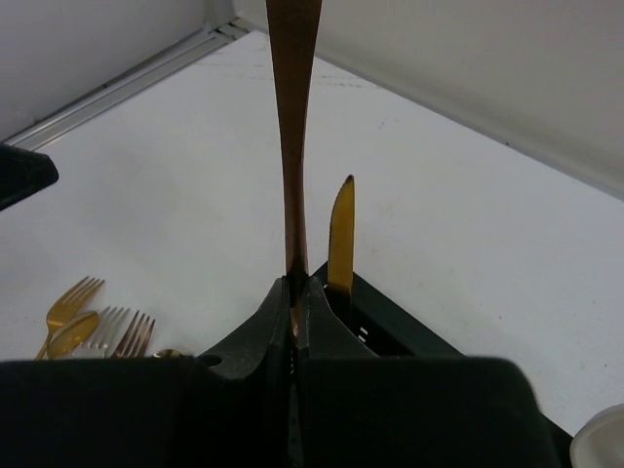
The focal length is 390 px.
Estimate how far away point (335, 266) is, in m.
0.197
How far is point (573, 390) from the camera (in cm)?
30.2
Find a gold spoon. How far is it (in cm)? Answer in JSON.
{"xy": [81, 327], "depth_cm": 32.1}
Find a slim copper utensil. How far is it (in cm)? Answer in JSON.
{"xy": [293, 19], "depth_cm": 9.6}
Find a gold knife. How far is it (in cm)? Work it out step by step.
Position in the image: (347, 241)
Edges: (329, 249), (353, 250)
Size in the image = √((353 − 329)² + (250 − 249)²) = 24 px
Physical size ≈ 1.2 cm
Depth = focal length × physical size ÷ size in the image = 390 × 1.2 ÷ 24 = 19.5 cm
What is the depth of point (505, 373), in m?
0.033
